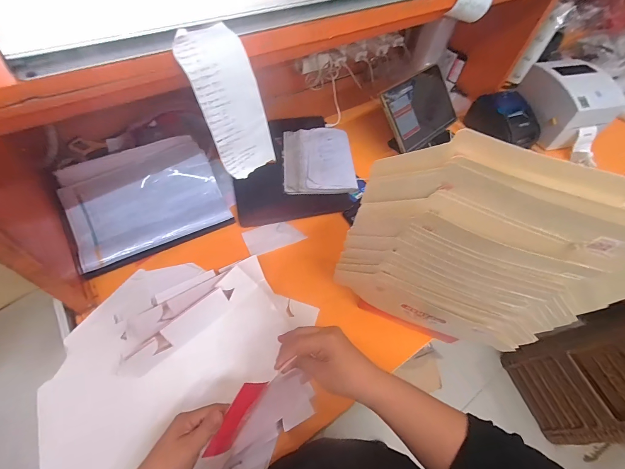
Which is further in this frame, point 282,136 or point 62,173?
point 282,136

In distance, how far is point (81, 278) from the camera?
53.4 cm

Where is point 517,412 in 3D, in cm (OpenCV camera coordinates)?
(81.4, 70.9, 120.1)

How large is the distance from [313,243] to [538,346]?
3.384 feet

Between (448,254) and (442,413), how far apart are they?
7.03 inches

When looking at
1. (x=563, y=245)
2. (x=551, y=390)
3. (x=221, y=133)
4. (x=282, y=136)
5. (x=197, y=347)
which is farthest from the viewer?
(x=551, y=390)

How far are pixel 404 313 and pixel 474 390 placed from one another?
1084 millimetres

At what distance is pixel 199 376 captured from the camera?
1.606 ft

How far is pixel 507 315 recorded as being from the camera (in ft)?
1.179

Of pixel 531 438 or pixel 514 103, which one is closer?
pixel 514 103

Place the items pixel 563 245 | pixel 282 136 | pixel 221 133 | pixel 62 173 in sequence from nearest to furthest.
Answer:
1. pixel 563 245
2. pixel 221 133
3. pixel 62 173
4. pixel 282 136

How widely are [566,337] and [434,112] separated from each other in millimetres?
884

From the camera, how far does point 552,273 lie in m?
0.286

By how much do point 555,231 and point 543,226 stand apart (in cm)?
1.1

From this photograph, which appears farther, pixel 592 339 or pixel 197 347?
pixel 592 339

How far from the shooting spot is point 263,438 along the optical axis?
441mm

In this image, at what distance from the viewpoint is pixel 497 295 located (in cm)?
33.8

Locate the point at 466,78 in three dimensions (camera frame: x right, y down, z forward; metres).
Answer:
(0.519, -0.528, 1.018)

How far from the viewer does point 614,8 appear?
4.682ft

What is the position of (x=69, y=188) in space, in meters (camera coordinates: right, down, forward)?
(-0.485, -0.092, 0.603)

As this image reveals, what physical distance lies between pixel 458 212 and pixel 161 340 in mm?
457

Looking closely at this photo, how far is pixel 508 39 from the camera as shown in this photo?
0.870 m

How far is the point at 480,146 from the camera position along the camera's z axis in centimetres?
24.8
